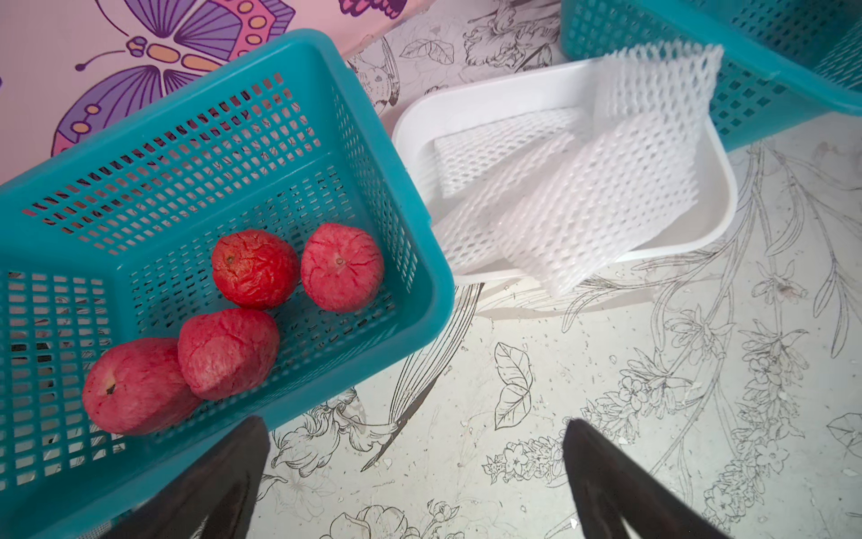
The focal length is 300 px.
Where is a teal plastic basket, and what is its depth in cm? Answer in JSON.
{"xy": [261, 148], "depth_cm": 30.1}
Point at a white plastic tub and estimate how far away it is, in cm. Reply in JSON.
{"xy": [450, 111], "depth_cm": 27.6}
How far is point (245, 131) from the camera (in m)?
0.28
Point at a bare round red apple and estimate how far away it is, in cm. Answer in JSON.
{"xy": [139, 397], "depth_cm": 22.4}
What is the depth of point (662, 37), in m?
0.23
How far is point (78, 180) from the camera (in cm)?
25.6
